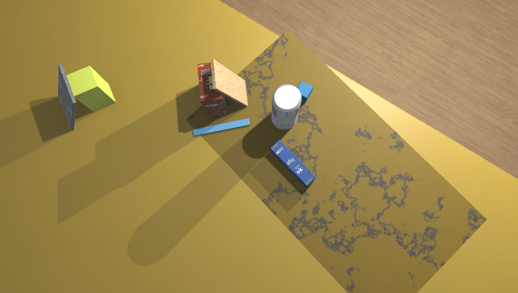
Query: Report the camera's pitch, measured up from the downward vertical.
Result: 12 degrees
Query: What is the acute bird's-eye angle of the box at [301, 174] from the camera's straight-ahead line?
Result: 38 degrees
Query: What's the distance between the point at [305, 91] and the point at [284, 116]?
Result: 11.3 cm
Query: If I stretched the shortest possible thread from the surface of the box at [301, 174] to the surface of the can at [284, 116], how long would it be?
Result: 2.7 cm
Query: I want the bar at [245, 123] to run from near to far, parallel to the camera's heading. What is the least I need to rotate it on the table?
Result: 83 degrees
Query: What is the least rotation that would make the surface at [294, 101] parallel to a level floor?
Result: 1 degree
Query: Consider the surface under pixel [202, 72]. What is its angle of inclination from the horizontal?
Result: 0 degrees
